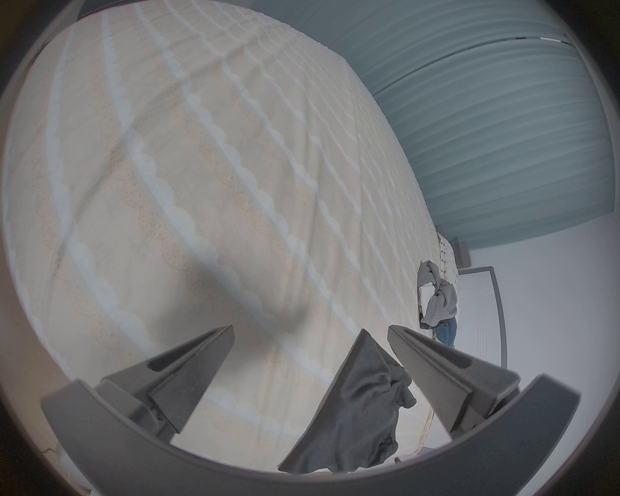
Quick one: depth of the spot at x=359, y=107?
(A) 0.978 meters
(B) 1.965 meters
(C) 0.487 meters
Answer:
(C) 0.487 meters
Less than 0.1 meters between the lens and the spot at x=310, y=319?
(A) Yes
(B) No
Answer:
(B) No
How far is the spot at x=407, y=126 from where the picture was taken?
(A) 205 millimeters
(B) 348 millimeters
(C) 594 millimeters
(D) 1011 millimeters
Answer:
(D) 1011 millimeters
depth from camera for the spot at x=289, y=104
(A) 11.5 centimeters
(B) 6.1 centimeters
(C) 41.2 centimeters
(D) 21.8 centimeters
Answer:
(D) 21.8 centimeters
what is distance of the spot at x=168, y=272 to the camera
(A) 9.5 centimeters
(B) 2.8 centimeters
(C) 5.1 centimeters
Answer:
(A) 9.5 centimeters
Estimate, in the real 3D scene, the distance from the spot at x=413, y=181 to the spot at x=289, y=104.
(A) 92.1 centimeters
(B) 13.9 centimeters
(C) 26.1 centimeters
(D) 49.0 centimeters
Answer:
(A) 92.1 centimeters
